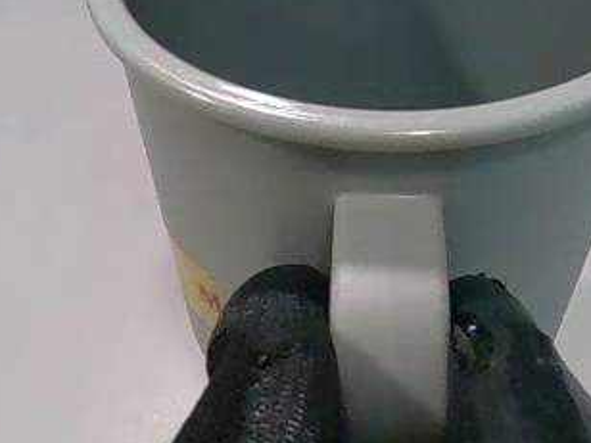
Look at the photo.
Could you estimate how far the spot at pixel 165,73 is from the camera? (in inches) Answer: Estimated at 3.5 in.
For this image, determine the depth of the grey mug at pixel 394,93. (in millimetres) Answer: Estimated at 170 mm.
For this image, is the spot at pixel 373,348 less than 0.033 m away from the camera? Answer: no
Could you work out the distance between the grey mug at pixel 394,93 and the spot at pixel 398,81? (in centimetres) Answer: Approximately 0.3 cm.
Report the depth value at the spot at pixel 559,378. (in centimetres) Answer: I'd estimate 6.7 cm.
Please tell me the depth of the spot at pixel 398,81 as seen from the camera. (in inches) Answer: Approximately 6.6 in.
